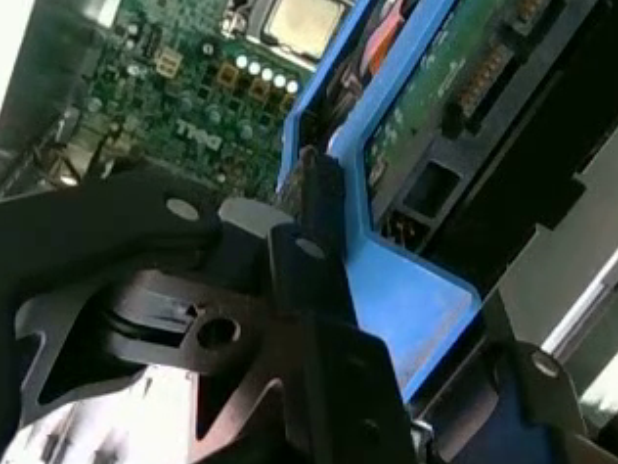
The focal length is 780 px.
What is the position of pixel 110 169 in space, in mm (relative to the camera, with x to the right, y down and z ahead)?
(-107, -33, 426)

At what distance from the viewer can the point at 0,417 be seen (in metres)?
0.068

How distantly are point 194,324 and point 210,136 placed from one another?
0.341 metres

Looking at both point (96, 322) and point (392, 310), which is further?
point (392, 310)

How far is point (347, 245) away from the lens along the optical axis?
133 mm

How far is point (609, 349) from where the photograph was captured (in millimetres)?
312

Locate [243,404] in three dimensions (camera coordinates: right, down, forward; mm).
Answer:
(-8, 22, 98)

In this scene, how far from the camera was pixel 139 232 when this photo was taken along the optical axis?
0.328 feet

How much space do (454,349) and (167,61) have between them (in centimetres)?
31.0

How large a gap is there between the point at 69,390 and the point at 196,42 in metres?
0.340

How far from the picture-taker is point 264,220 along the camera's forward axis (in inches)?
4.97

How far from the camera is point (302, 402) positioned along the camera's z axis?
8.2 cm

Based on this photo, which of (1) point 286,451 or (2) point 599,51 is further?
(2) point 599,51

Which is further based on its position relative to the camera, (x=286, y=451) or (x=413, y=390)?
(x=413, y=390)

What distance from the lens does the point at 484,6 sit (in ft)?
0.438

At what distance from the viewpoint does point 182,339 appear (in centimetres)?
10.5

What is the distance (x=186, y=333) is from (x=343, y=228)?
4.1 cm
